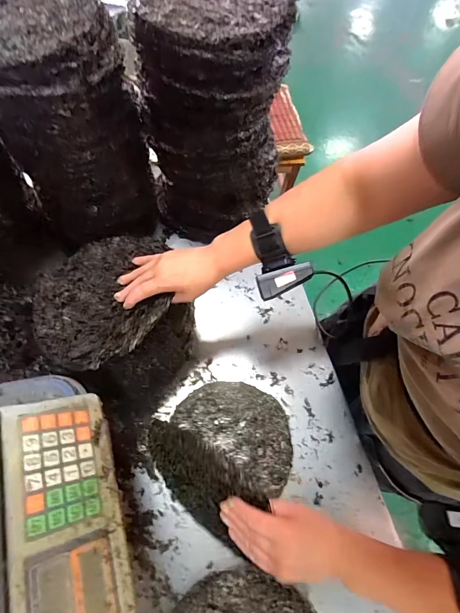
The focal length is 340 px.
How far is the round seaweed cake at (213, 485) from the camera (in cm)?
40.9
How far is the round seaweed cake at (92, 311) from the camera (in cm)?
46.4
